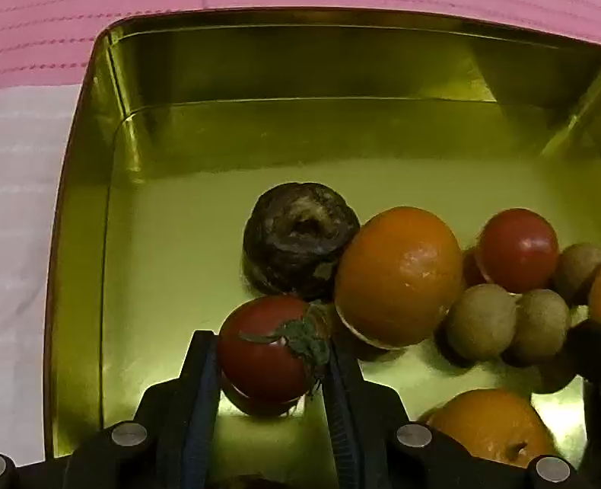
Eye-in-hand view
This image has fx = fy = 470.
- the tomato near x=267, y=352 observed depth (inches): 4
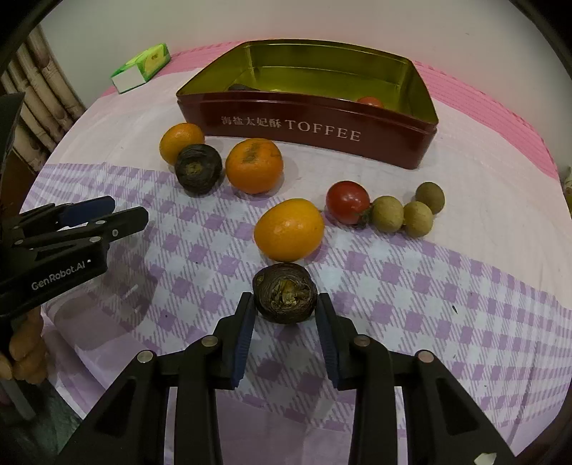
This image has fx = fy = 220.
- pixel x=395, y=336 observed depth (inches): 4
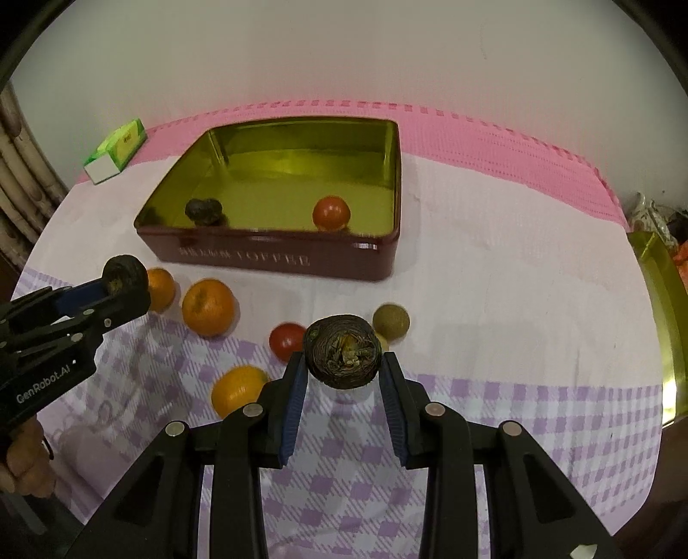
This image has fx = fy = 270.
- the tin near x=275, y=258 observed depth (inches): 7
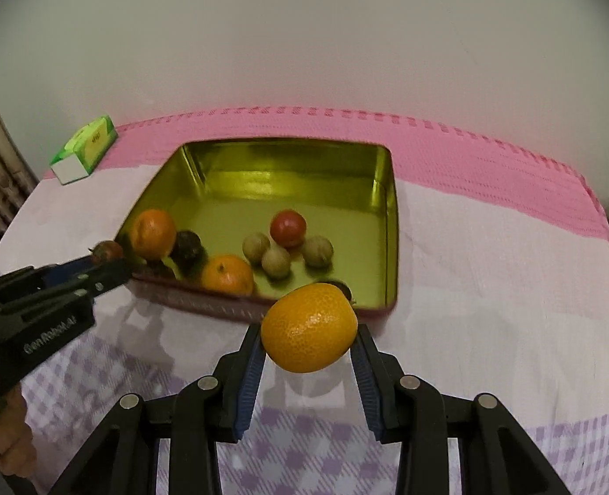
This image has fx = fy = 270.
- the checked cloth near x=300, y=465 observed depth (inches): 5
